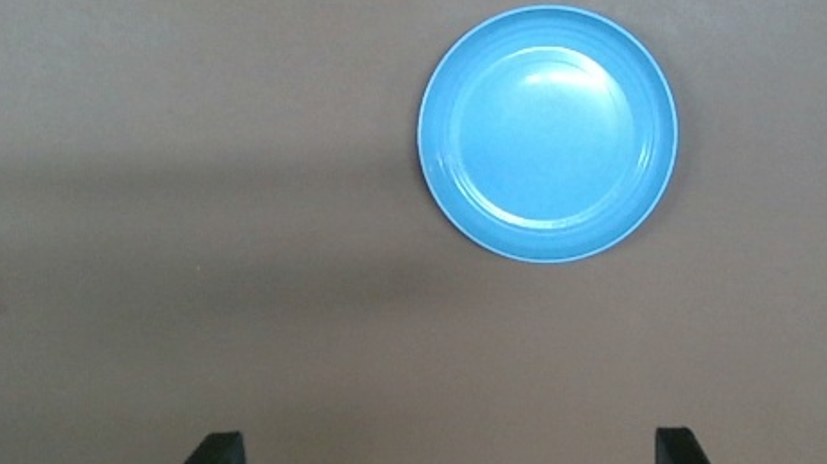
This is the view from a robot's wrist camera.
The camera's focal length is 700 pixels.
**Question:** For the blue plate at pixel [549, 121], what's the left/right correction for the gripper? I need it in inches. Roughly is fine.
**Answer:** right by 2 inches

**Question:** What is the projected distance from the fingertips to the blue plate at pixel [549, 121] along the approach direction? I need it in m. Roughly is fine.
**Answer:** ~0.39 metres

